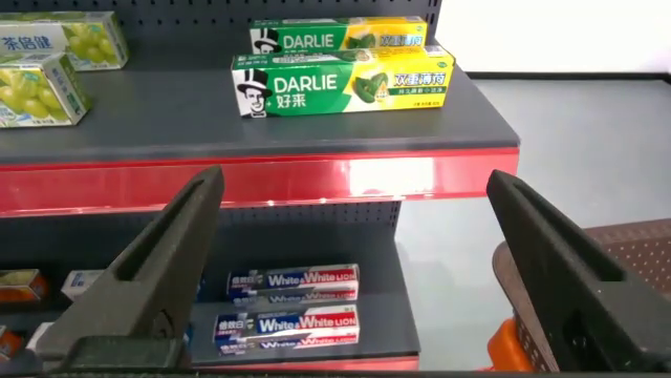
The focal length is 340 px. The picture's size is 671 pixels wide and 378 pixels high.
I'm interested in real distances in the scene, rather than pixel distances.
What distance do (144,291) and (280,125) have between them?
0.23 meters

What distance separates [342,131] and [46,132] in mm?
250

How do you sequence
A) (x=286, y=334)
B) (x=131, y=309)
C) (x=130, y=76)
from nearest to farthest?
(x=131, y=309) < (x=130, y=76) < (x=286, y=334)

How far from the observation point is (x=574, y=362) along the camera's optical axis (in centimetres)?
8.0

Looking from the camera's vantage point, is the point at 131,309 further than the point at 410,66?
No

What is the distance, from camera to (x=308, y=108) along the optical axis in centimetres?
30.0

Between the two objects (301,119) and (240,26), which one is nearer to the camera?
(301,119)

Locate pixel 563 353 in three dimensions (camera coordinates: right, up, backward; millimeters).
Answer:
(57, -41, -84)

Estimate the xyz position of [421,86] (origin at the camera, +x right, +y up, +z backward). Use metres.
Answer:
(0.075, 0.087, -0.296)

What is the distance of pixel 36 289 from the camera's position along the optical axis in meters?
0.64

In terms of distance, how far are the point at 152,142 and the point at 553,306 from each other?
283mm

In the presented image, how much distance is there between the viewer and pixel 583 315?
7.6 cm

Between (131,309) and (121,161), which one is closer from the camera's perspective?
(131,309)

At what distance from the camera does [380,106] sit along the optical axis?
0.998 ft

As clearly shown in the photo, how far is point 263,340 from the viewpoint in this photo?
553mm

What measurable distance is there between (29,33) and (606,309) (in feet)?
1.66

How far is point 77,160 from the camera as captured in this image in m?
0.27

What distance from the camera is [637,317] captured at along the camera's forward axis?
2.65 inches

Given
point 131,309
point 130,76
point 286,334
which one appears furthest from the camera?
point 286,334

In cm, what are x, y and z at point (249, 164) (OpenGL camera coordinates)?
(-6.7, 1.8, -26.7)

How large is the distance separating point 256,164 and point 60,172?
150 millimetres

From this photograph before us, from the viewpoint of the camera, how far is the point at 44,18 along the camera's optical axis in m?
0.37

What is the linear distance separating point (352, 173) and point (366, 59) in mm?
96
